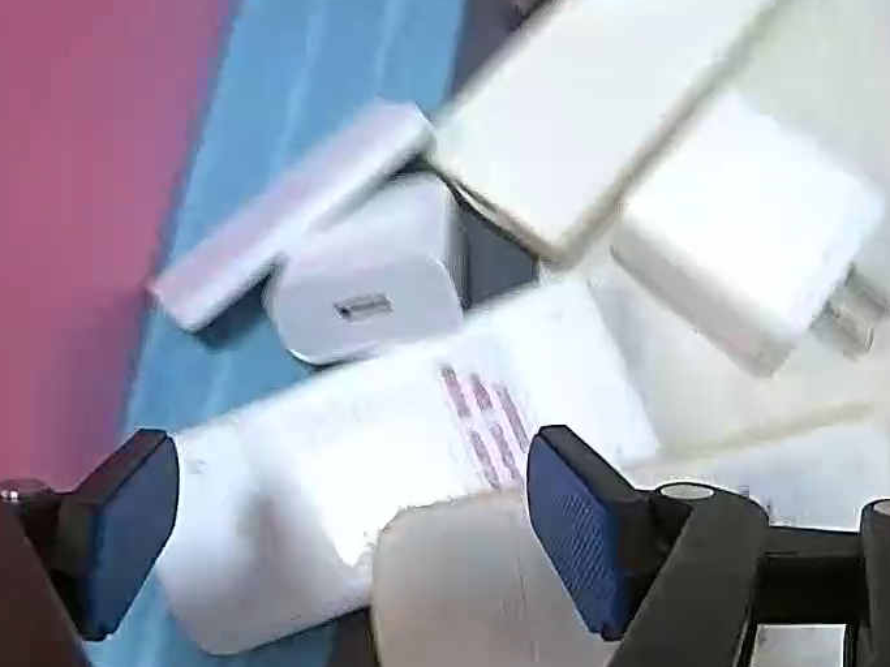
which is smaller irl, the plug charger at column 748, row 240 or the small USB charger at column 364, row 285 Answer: the small USB charger
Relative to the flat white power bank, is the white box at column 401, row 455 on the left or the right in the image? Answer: left
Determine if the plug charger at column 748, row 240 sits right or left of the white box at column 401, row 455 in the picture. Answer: right
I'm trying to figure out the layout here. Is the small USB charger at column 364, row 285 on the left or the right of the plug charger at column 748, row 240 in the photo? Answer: left
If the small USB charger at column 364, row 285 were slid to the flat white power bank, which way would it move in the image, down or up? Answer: up
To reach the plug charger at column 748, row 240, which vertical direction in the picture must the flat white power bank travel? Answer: down
